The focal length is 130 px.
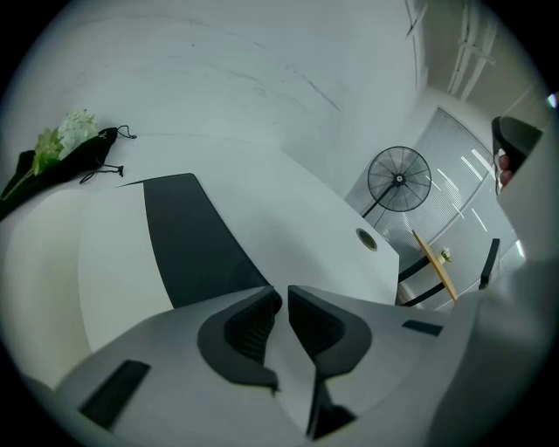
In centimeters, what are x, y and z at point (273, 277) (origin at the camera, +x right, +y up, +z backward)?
(-0.7, -5.7, -13.0)

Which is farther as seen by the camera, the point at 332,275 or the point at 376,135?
the point at 376,135

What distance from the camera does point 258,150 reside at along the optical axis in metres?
0.415

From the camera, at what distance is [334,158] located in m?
0.884

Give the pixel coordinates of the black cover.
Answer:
[188,241]

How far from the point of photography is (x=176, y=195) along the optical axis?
144 millimetres

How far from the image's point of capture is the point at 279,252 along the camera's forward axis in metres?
0.156

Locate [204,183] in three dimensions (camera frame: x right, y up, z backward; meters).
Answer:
(-0.118, 0.060, -0.185)

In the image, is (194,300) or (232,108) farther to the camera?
(232,108)

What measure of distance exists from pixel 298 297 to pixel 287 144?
62.9cm

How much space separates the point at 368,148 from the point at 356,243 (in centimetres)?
136.5

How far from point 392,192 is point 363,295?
188.7 cm

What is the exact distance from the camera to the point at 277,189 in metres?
0.266

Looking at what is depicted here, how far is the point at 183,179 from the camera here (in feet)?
0.553

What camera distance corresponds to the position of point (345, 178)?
4.231ft

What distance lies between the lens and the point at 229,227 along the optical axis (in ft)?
0.493

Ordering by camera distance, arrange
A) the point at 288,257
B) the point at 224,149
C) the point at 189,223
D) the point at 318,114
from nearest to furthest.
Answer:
the point at 189,223
the point at 288,257
the point at 224,149
the point at 318,114

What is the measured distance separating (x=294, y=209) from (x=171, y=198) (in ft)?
0.629

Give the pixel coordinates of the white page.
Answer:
(104, 271)
